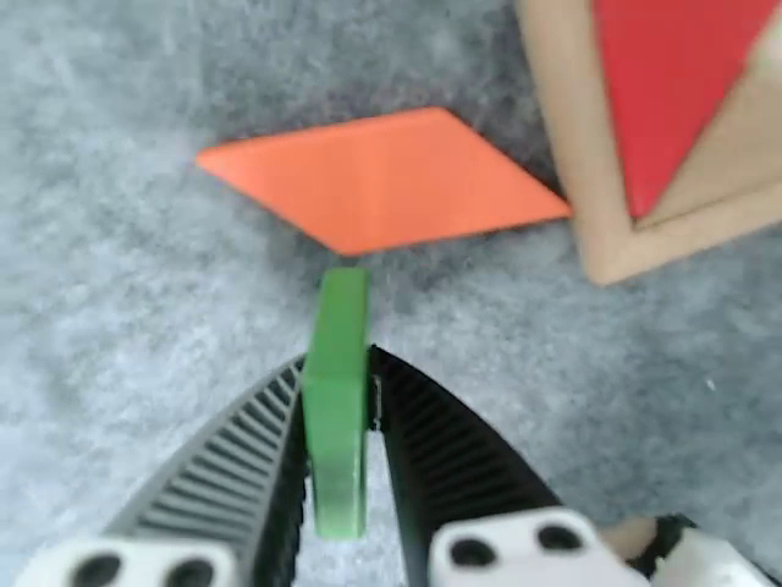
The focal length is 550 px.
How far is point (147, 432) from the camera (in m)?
0.150
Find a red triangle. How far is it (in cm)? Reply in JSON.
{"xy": [675, 54], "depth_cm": 10.1}
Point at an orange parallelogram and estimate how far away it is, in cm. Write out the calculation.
Pixel: (406, 177)
Edge pixels: (371, 117), (394, 246)
Size in the image = √((394 - 371)² + (246 - 117)²) = 131 px
True size ≈ 2.7 cm
Distance from the camera = focal length · true size / size in the image = 550 · 2.7 / 131 = 11.3 cm
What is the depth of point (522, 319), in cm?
13.7
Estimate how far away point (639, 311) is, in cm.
13.6
